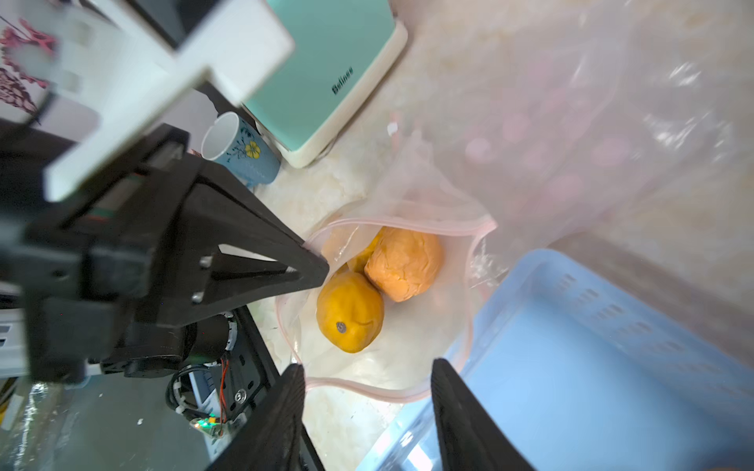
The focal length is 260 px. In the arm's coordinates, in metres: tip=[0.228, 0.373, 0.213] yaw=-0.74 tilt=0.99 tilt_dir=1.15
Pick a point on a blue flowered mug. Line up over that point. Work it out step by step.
Blue flowered mug: pixel (240, 151)
Going straight down, the gripper lands at: (457, 368)
Offset right in the picture ≈ -0.263 m
Offset up in the picture ≈ 0.270 m
Picture right, in the arm's axes = (cos(yaw), sin(yaw)) = (cos(-0.74), sin(-0.74)) = (0.738, -0.674)
Picture up, in the arm's axes = (-sin(yaw), cos(yaw)) = (0.674, 0.738)
Move = offset right * picture right + offset up * picture up = -0.263 * (0.738, -0.674) + 0.270 * (0.674, 0.738) = (-0.012, 0.377) m
Goal = tip + move = (0.228, 0.373) + (-0.012, 0.377) = (0.216, 0.750) m
Distance to move = sqrt((-0.012)^2 + 0.377^2) = 0.377 m
Lined up already (within 0.02 m)? 0.377 >= 0.02, so no
